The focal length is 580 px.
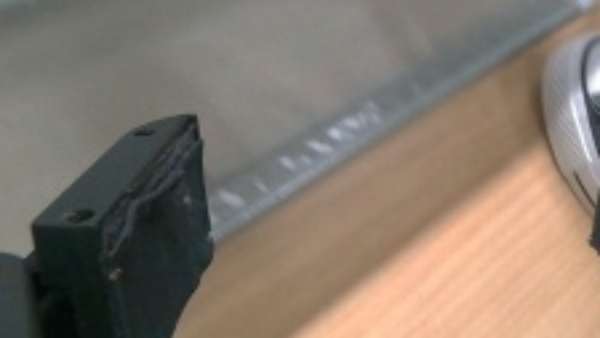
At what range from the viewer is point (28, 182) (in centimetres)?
27.9

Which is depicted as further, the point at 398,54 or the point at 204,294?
the point at 398,54

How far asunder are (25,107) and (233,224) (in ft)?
0.38

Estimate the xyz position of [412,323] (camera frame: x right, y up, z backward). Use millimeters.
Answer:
(56, -76, -282)

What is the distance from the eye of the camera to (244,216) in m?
0.29

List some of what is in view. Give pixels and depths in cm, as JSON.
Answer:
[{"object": "table sneaker", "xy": [590, 94], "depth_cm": 32.2}]

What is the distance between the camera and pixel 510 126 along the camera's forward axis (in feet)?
1.15

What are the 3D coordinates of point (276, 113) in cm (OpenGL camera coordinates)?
(-1.2, 3.1, -32.0)

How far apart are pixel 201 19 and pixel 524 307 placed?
0.24 m

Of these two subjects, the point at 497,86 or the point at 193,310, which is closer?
the point at 193,310

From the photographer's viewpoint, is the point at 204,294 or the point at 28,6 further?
the point at 28,6

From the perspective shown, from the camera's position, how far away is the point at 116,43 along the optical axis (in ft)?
1.05

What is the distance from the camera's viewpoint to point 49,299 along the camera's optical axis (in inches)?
2.92

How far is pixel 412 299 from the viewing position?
0.943 ft

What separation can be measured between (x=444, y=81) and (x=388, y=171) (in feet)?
0.25

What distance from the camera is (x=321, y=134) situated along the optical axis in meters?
0.32

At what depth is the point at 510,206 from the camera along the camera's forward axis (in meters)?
0.32

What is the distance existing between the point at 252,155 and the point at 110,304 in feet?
0.76
